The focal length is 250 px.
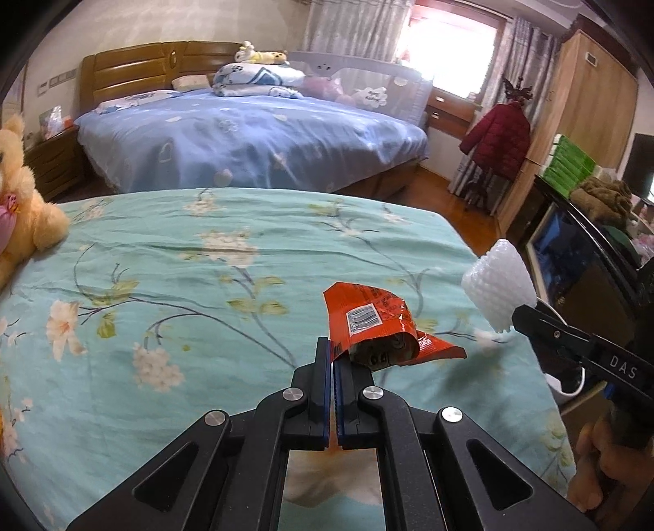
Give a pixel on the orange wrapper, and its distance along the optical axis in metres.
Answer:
(368, 319), 0.122 metres

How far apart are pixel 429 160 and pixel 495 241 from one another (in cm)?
120.3

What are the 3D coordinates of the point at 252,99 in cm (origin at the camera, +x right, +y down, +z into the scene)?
(-43.2, -100.6, 110.8)

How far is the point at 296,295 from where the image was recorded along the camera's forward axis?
22.5 centimetres

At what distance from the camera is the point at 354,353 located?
10.4cm

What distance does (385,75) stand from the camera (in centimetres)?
144.7

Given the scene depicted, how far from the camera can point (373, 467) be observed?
13.2 centimetres

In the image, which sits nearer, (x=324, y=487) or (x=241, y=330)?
(x=324, y=487)

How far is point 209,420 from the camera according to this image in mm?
68

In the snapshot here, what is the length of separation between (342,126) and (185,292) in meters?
0.726

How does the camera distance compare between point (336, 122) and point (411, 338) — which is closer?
point (411, 338)

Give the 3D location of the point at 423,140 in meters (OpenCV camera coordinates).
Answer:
(0.631, -0.947, 1.456)

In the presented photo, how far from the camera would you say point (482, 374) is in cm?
20.0

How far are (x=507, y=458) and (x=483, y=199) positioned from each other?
2642mm

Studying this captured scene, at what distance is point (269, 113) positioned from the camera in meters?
0.522

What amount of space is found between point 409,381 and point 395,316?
94mm

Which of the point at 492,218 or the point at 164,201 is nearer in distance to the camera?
the point at 164,201

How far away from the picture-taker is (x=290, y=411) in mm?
76

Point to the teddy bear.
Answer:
(21, 204)
